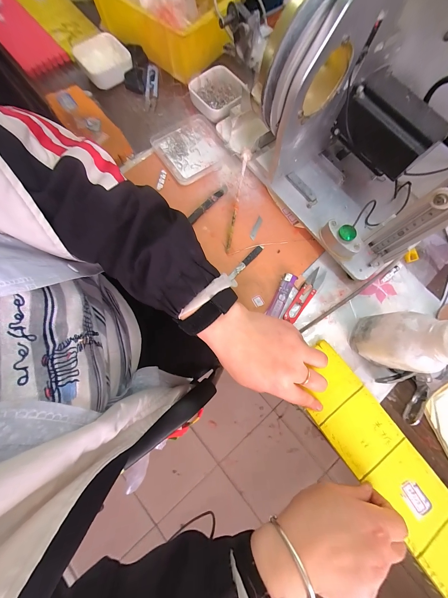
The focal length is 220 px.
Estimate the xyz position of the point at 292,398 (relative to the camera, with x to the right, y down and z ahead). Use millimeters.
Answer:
(78, 113, 248)

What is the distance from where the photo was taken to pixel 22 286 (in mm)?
177

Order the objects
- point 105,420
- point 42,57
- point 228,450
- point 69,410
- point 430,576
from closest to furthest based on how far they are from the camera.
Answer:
point 69,410
point 105,420
point 430,576
point 42,57
point 228,450

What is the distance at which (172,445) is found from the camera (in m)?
0.90

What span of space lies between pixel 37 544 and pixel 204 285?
210 millimetres

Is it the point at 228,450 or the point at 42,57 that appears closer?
the point at 42,57

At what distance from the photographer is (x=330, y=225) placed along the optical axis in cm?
30.5

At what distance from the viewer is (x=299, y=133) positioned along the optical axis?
0.27m

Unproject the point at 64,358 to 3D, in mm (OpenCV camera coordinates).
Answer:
(-148, 55, 203)

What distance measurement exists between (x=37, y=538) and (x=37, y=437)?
59mm

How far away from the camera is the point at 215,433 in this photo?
89.2cm

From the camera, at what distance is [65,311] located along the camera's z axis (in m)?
0.21

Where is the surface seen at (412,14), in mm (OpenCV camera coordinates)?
(198, -298, 229)

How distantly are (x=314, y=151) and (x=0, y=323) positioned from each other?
43.4 cm

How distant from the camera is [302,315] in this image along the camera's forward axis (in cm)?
31.7

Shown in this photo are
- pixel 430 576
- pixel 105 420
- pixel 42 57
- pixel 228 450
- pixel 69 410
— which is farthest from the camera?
pixel 228 450

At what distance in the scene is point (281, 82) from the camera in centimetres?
21.0

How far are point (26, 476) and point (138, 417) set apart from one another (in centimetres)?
15.4

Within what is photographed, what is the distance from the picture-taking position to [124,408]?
25.4cm

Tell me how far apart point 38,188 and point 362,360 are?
1.367 ft

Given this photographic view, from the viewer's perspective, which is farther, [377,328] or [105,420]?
[377,328]

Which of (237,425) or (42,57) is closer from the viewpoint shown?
(42,57)

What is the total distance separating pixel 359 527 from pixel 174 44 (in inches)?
27.13
